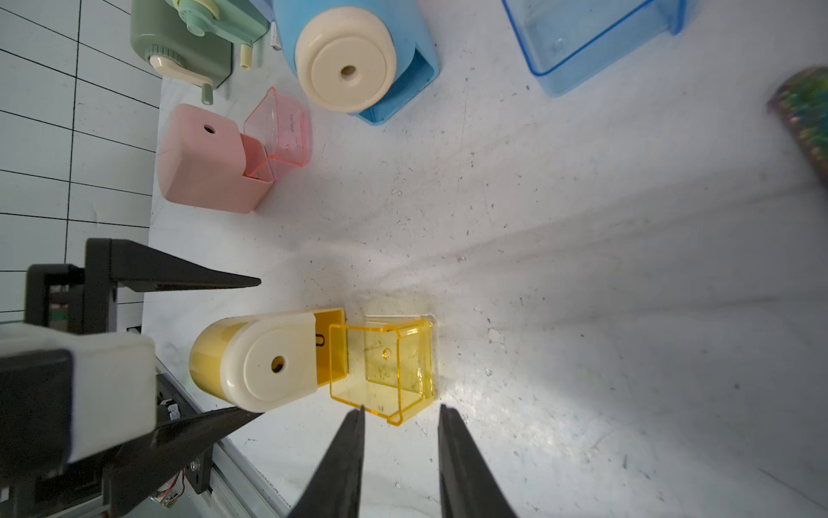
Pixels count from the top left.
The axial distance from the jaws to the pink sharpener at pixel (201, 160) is seventeen centimetres.
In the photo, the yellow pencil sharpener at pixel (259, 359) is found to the left of the gripper.
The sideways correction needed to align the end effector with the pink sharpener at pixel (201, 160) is sixteen centimetres left.
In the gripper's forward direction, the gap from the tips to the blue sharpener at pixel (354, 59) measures ten centimetres.
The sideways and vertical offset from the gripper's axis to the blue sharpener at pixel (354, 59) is two centimetres left and ten centimetres up.
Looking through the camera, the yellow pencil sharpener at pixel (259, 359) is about fifteen centimetres away.
